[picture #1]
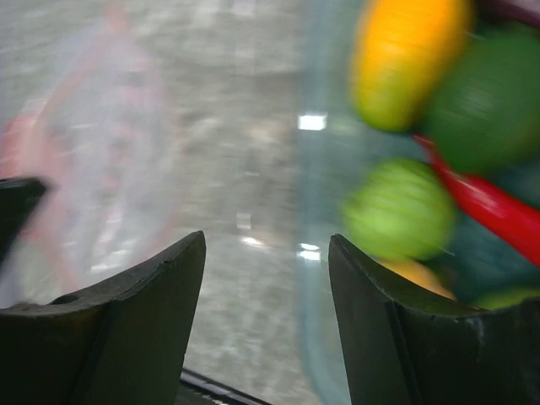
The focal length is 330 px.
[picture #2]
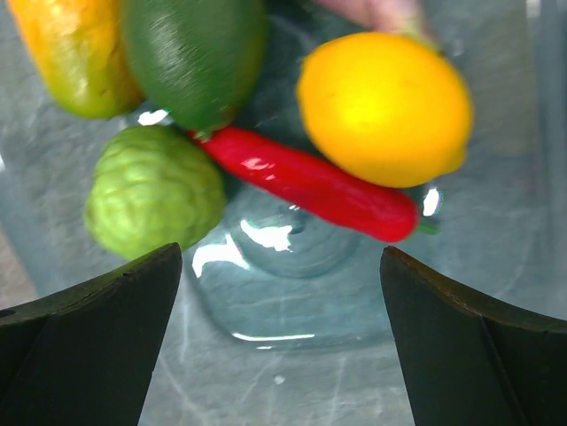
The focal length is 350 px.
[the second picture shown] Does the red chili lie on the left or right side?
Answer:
right
